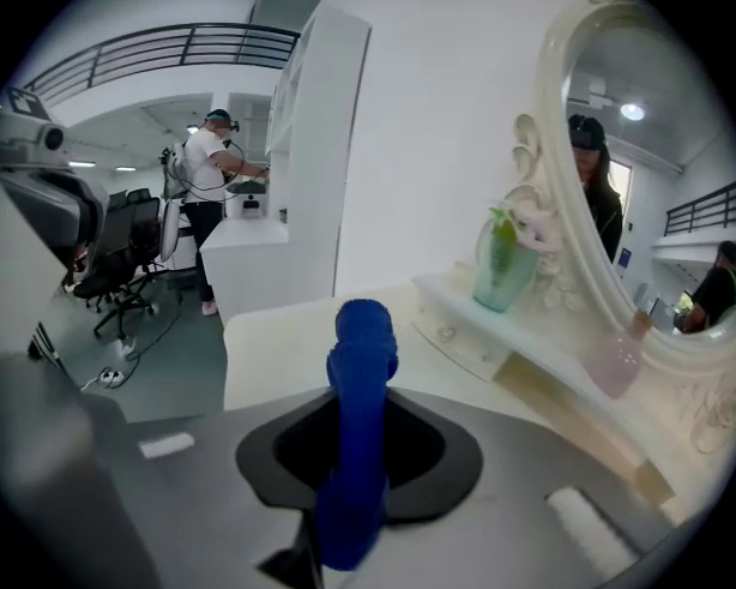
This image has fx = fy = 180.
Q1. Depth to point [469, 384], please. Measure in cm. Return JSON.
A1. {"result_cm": 22.8}

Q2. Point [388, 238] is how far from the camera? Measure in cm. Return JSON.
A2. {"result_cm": 58.6}

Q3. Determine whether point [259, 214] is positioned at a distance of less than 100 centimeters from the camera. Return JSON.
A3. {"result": false}

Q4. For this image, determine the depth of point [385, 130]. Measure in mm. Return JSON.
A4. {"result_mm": 496}

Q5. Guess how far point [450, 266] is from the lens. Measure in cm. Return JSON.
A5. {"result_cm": 41.9}

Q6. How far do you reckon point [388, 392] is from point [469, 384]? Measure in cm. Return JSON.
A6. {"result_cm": 21.1}

